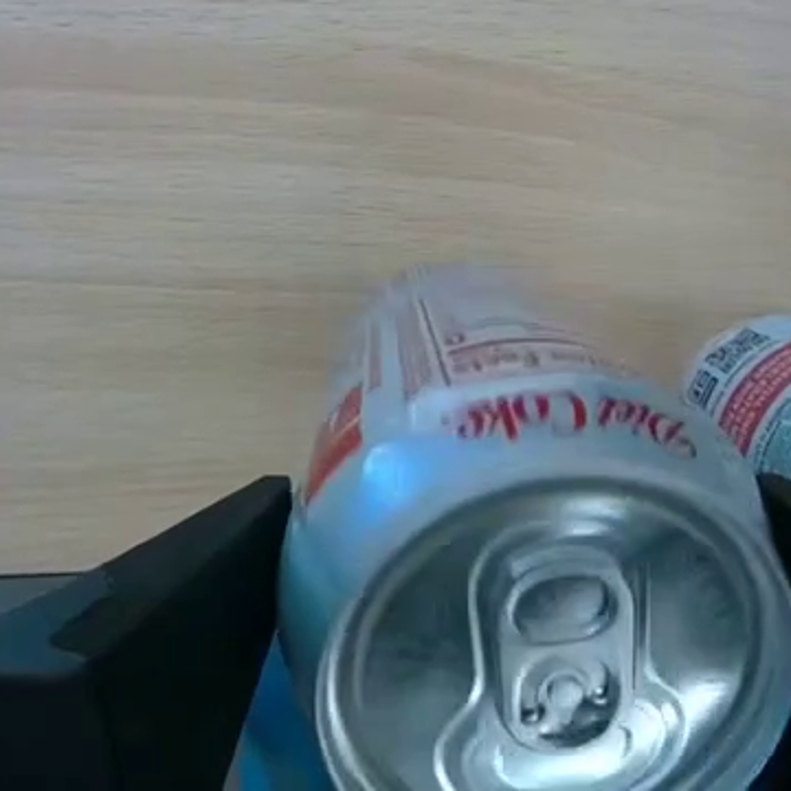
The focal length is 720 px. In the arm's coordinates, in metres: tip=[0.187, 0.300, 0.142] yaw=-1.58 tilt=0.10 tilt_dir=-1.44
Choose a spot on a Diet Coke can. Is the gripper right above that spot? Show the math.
Diet Coke can: pixel (535, 594)
Where the gripper would land: (529, 517)
Error right in the picture ≈ -0.006 m
Error up in the picture ≈ 0.009 m (measured in the arm's xy plane; from this camera angle, the point appears below the landing spot)
Picture right, in the arm's axes = (cos(yaw), sin(yaw)) = (cos(-1.58), sin(-1.58)) = (-0.009, -1.000)
Picture up, in the arm's axes = (-sin(yaw), cos(yaw)) = (1.000, -0.009)
Move = error right * picture right + error up * picture up = -0.006 * (-0.009, -1.000) + 0.009 * (1.000, -0.009) = (0.009, 0.006) m
Goal = tip + move = (0.187, 0.300) + (0.009, 0.006) = (0.196, 0.306) m
Distance to move = sqrt(0.009^2 + 0.006^2) = 0.011 m
Lined up (within 0.02 m)? 0.011 < 0.02, so yes
